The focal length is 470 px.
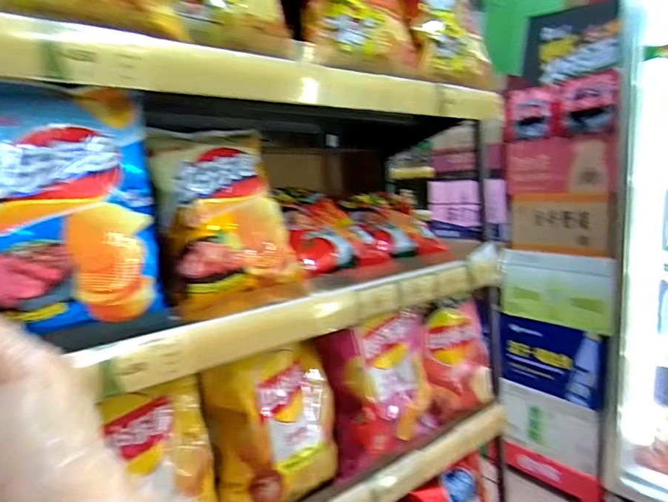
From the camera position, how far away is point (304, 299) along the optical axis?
1.520ft

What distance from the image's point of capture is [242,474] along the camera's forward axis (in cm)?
45.0

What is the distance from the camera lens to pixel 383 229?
0.642m

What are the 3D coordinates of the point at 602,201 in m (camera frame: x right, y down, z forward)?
(0.716, -0.132, 1.236)

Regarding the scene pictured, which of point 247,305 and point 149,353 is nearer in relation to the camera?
point 149,353

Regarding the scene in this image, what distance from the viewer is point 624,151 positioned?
3.840 ft

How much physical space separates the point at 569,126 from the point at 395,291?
3.475 ft

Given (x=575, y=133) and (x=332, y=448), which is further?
(x=575, y=133)

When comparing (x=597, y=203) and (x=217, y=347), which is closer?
(x=217, y=347)

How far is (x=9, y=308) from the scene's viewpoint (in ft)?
1.016

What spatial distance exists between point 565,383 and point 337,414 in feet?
3.890

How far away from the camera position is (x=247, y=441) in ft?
1.478

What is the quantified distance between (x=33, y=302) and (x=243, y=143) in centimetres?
24.5

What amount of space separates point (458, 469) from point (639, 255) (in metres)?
1.014

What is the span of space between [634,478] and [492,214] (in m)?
0.908

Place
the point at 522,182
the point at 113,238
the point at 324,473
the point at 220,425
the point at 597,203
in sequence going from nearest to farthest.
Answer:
the point at 113,238 → the point at 220,425 → the point at 324,473 → the point at 597,203 → the point at 522,182

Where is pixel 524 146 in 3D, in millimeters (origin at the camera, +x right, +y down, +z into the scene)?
(590, -322, 1438)

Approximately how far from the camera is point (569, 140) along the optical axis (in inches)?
52.01

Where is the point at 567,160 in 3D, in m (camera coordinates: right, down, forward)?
(0.669, -0.257, 1.326)

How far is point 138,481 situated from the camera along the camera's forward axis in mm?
232

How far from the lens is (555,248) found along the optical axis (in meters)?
1.401

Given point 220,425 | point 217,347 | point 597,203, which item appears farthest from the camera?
point 597,203

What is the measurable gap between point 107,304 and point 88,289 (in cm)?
1.7
